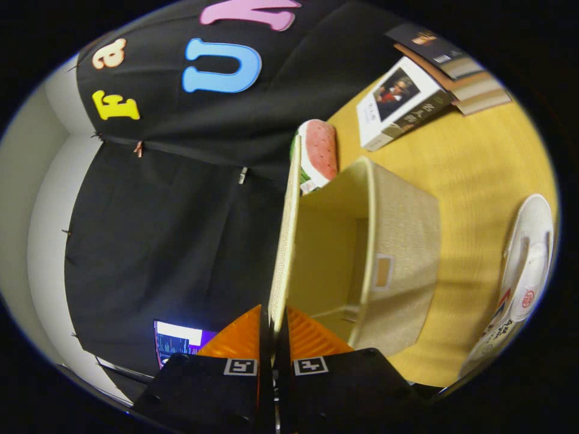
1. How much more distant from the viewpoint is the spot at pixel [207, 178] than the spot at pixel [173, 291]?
21.1 centimeters
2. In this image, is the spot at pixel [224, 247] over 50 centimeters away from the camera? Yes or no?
Yes
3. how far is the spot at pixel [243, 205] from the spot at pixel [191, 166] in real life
43.7 centimeters
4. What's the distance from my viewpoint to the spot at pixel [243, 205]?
112.7 centimeters
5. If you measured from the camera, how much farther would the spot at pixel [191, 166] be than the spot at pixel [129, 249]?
22.9 centimeters
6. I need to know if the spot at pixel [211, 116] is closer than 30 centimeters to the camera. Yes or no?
No
